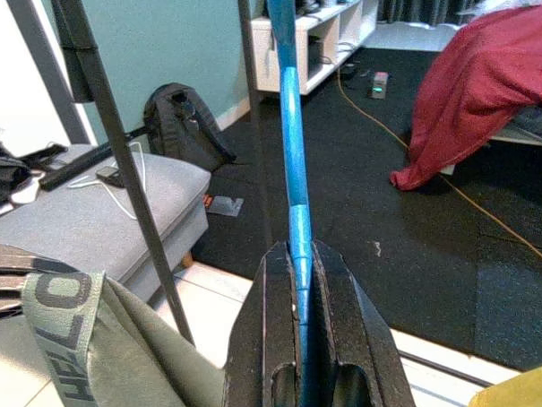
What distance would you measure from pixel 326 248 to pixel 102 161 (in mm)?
1048

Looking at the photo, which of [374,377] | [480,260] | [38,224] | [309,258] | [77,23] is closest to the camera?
[374,377]

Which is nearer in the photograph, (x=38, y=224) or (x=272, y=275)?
(x=272, y=275)

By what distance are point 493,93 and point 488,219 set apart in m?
0.419

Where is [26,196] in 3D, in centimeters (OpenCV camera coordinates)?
(-60.6, -1.7, 87.7)

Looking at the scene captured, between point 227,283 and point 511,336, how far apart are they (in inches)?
30.15

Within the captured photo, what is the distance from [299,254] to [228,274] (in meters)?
1.070

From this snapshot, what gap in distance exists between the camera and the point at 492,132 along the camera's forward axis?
1.132 m

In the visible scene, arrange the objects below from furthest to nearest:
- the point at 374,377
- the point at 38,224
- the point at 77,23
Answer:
the point at 38,224 → the point at 77,23 → the point at 374,377

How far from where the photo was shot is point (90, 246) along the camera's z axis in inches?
29.70

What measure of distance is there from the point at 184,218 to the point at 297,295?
35.38 inches

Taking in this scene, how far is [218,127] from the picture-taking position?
152.0 cm

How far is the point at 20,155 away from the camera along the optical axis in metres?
0.989

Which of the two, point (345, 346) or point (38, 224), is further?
point (38, 224)

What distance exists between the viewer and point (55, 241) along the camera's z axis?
30.04 inches

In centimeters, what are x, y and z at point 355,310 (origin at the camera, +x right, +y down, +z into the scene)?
(1.8, 2.2, 7.5)

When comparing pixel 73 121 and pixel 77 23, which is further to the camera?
pixel 73 121

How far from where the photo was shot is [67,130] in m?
1.125

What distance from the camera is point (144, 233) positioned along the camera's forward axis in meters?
0.442

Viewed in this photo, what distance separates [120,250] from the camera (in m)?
0.757

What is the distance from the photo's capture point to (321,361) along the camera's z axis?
0.235ft

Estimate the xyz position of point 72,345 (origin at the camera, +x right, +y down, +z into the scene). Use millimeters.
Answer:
(-103, 74, 184)

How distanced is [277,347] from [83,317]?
0.155 m
